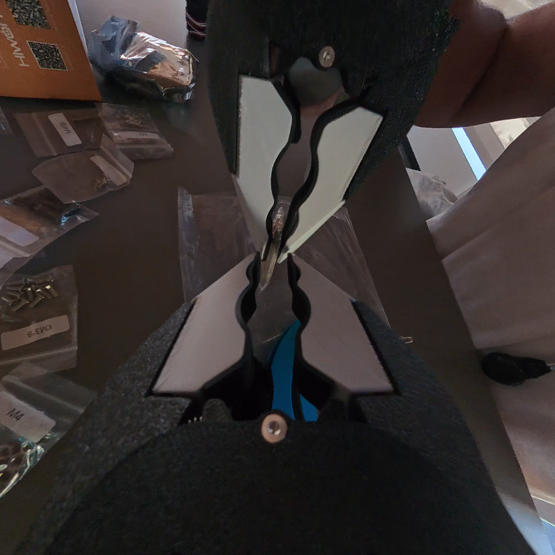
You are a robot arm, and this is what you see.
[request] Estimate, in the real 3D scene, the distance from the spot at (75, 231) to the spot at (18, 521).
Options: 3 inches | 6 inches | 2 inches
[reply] 6 inches
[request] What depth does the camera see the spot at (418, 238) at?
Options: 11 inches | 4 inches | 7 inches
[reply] 11 inches
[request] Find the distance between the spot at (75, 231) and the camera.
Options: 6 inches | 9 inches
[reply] 6 inches
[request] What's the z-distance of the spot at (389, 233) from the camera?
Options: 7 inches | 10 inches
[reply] 10 inches
